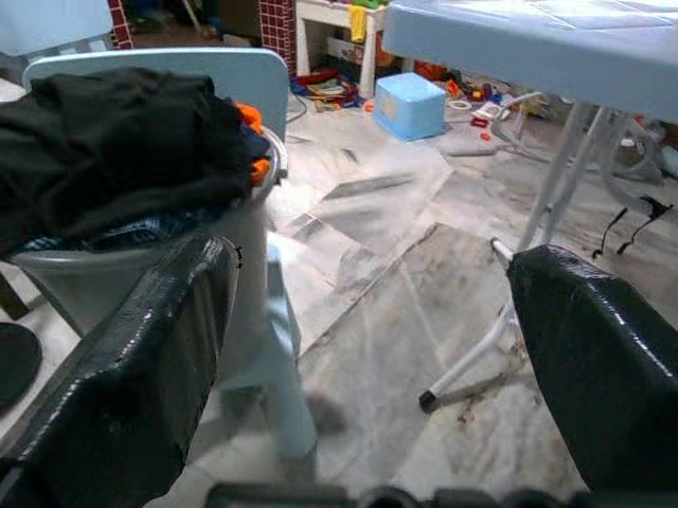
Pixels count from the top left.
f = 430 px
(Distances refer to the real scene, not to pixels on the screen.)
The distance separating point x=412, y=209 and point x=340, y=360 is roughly 63.0 centimetres.
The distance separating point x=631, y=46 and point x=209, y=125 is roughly 37.3 centimetres.
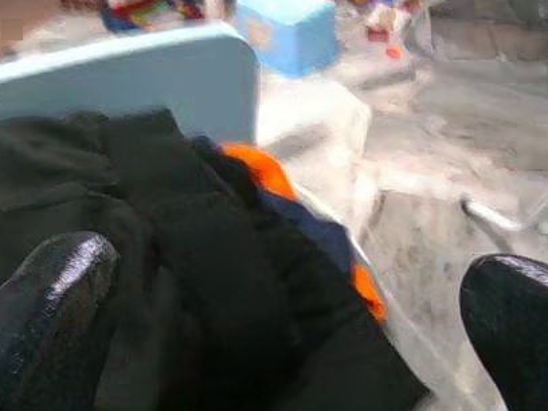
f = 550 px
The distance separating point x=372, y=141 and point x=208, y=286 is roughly 122.0 centimetres.
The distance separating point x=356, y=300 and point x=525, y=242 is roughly 98.1 centimetres.
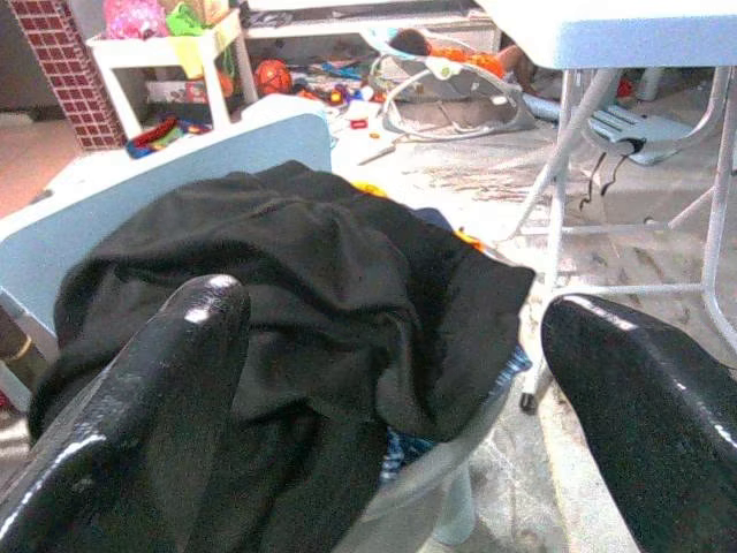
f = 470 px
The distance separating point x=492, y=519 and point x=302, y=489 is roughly 68.6 centimetres.
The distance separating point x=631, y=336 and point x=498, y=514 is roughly 86.7 centimetres.
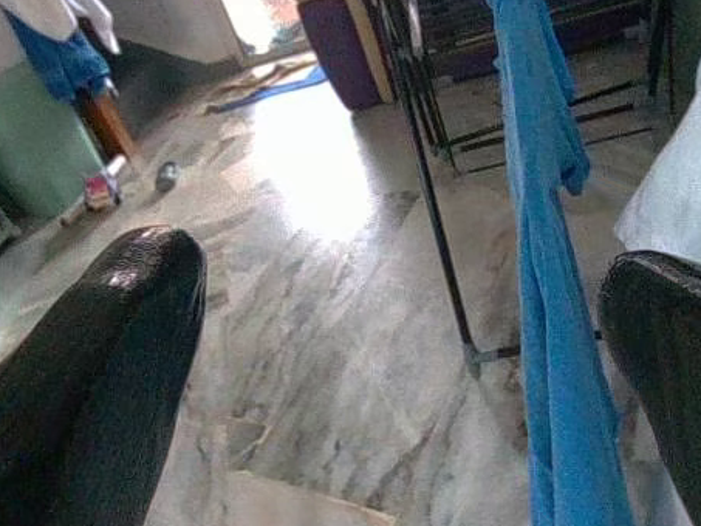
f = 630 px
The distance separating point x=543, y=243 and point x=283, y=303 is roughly 111.1 centimetres.
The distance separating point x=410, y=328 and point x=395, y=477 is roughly 32.0 centimetres.
